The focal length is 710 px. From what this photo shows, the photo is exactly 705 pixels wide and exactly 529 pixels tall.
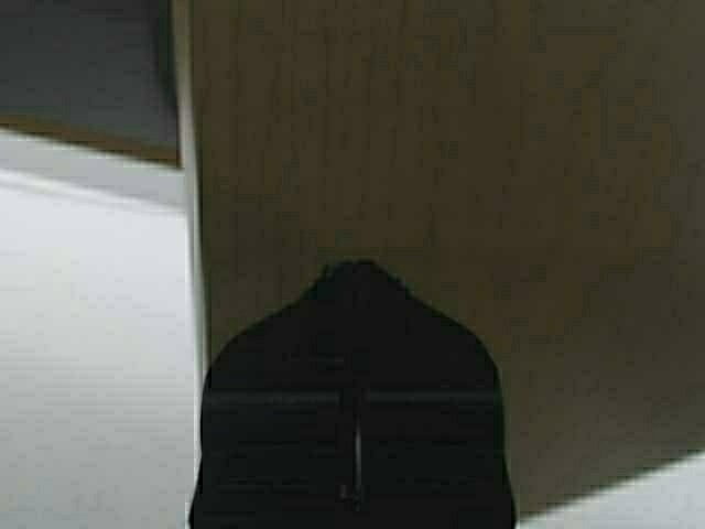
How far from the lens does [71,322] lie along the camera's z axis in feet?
2.41

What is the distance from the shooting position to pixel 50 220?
82.3 cm

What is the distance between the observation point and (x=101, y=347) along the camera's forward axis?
715 mm
